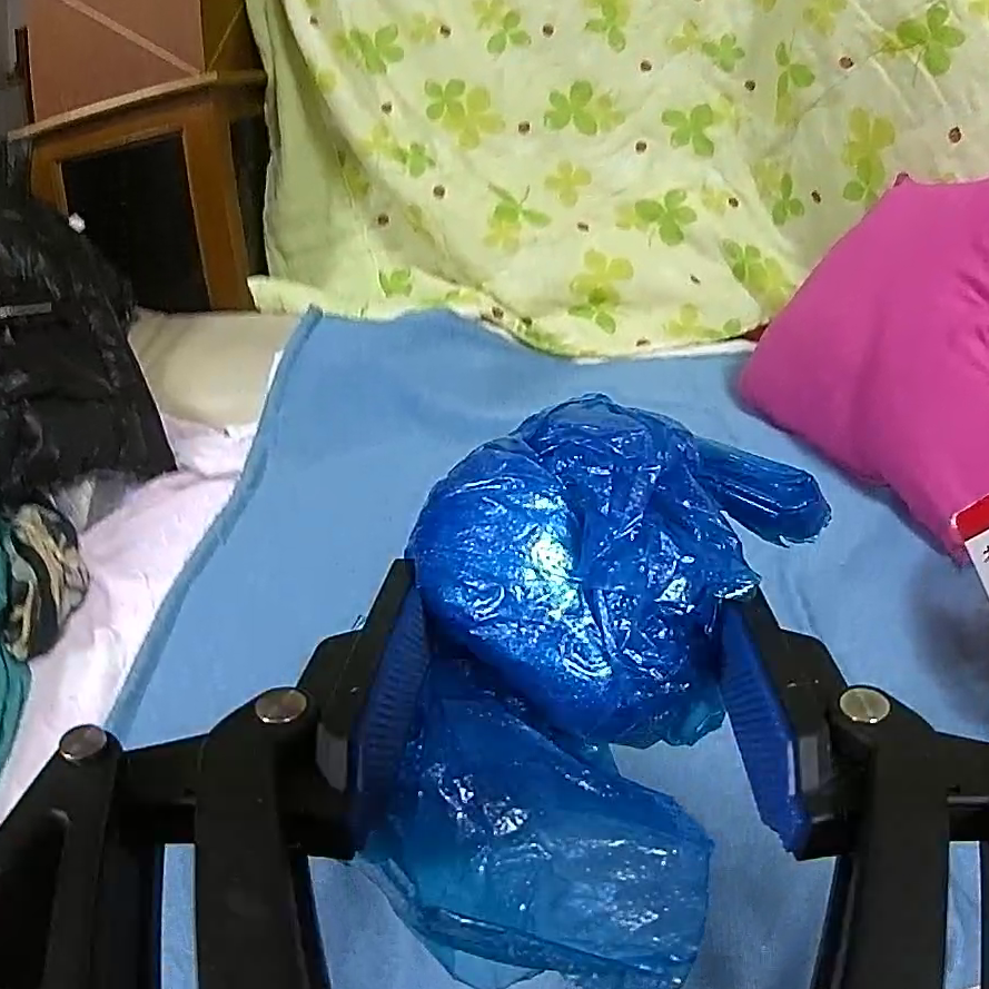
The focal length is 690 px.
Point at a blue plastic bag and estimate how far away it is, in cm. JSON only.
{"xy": [579, 553], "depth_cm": 10.4}
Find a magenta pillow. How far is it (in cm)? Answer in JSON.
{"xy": [907, 363], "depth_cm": 56.4}
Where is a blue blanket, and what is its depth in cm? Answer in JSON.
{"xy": [369, 413], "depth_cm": 76.0}
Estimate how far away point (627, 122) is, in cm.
108.4
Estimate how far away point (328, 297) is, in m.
0.928
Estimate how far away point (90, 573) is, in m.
0.536
